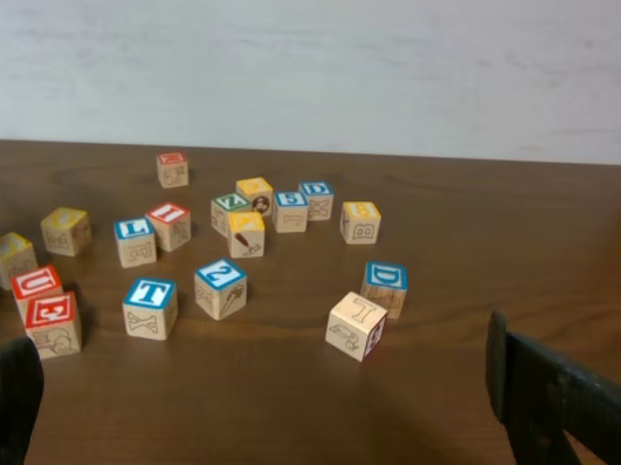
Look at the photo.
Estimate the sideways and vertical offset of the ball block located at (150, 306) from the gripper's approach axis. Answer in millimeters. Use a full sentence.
The alignment correction needed for the ball block located at (150, 306) in the gripper frame is 77 mm left and 111 mm down.
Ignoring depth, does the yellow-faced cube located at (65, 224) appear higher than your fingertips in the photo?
Yes.
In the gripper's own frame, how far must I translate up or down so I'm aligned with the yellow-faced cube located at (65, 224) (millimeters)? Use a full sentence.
The gripper's vertical error to the yellow-faced cube located at (65, 224), expressed in its own frame, is 95 mm down.
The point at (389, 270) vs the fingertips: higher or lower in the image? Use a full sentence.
The point at (389, 270) is higher in the image.
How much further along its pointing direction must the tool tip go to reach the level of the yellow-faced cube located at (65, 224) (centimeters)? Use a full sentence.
The fingertips would draw even with the yellow-faced cube located at (65, 224) after a forward move of 27.4 cm.
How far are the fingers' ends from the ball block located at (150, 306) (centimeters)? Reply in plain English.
Straight-line range from the fingertips to the ball block located at (150, 306): 22.4 cm.
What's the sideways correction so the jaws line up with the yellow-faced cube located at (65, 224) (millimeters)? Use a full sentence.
The lateral offset of the yellow-faced cube located at (65, 224) from the gripper fingertips is 171 mm left.
